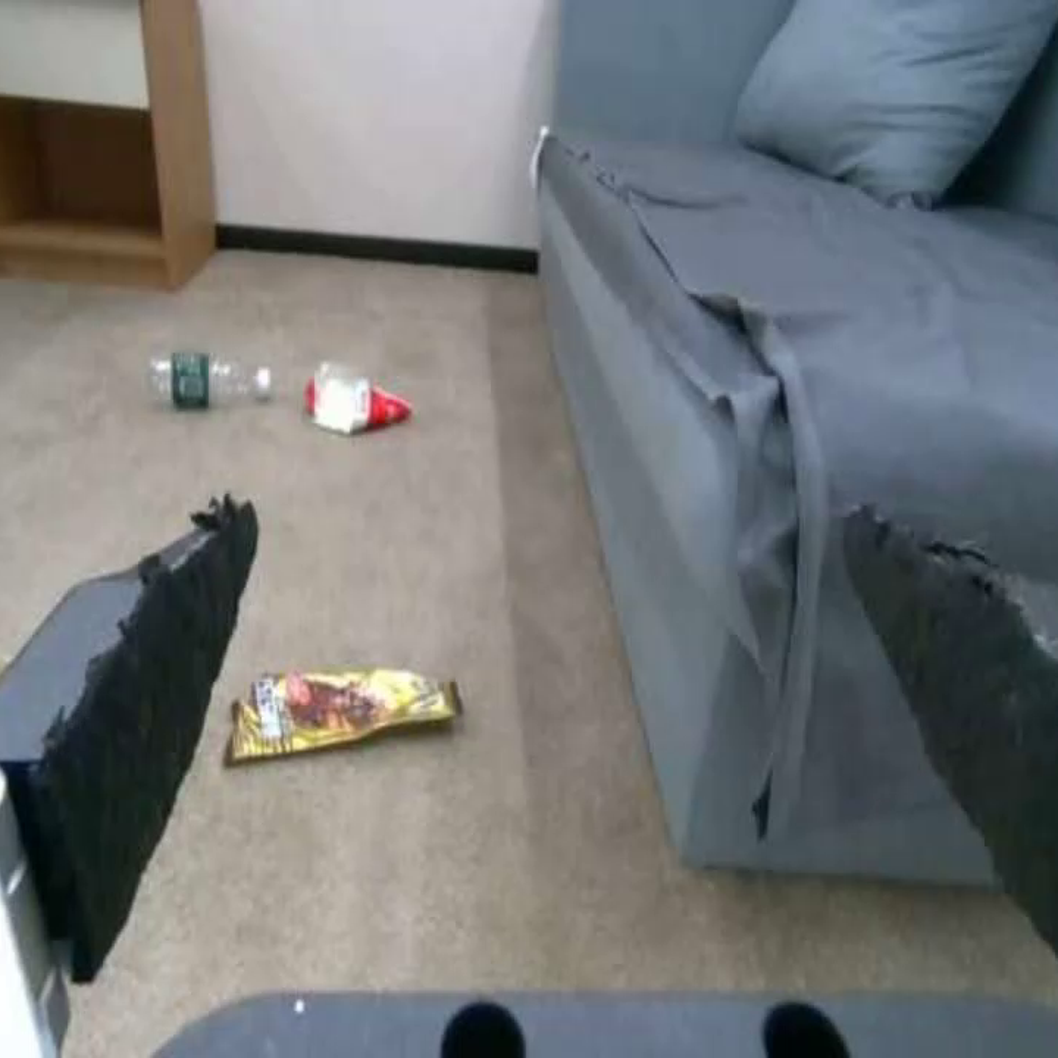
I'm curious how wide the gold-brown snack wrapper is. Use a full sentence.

To fit around the gold-brown snack wrapper, the fingers should spread 62mm.

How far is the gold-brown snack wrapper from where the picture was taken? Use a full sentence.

In this image, the depth of the gold-brown snack wrapper is roughly 636mm.

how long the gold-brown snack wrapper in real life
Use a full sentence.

Judging from the image, the gold-brown snack wrapper is about 196mm long.

